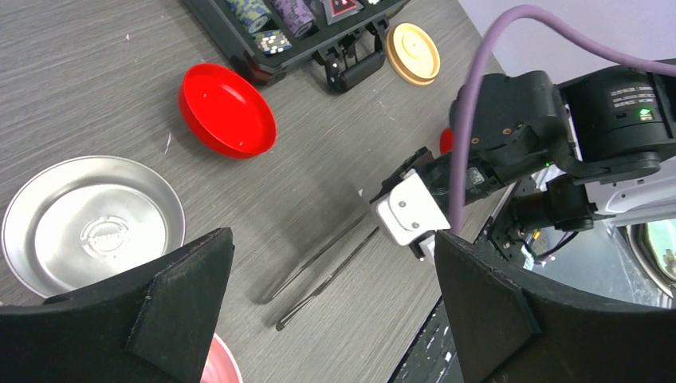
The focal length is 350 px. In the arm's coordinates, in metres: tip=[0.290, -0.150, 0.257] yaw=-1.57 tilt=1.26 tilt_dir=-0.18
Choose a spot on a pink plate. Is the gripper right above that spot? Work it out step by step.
Pink plate: pixel (219, 361)
Going straight down, the gripper lands at: (219, 280)
Gap right in the picture ≈ 0.005 m
Gap up in the picture ≈ -0.074 m
Picture right, in the arm's axes = (cos(yaw), sin(yaw)) = (cos(-1.57), sin(-1.57)) = (0.001, -1.000)
Picture up, in the arm's axes = (-sin(yaw), cos(yaw)) = (1.000, 0.001)
Move = gap right × picture right + gap up × picture up = 0.005 × (0.001, -1.000) + (-0.074) × (1.000, 0.001) = (-0.074, -0.005) m
Goal = tip + move = (0.290, -0.150) + (-0.074, -0.005) = (0.216, -0.155) m
Distance to move = √((-0.074)² + (-0.005)²) = 0.074 m
Lined up (within 0.02 m)? 0.074 ≥ 0.02, so no
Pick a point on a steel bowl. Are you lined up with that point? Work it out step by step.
Steel bowl: pixel (95, 221)
Going straight down, the gripper lands at: (219, 280)
Gap right in the picture ≈ -0.114 m
Gap up in the picture ≈ 0.044 m
Picture right, in the arm's axes = (cos(yaw), sin(yaw)) = (cos(-1.57), sin(-1.57)) = (0.001, -1.000)
Picture up, in the arm's axes = (-sin(yaw), cos(yaw)) = (1.000, 0.001)
Move = gap right × picture right + gap up × picture up = -0.114 × (0.001, -1.000) + 0.044 × (1.000, 0.001) = (0.044, 0.114) m
Goal = tip + move = (0.290, -0.150) + (0.044, 0.114) = (0.334, -0.036) m
Distance to move = √(0.044² + 0.114²) = 0.122 m
Lined up (within 0.02 m)? 0.122 ≥ 0.02, so no
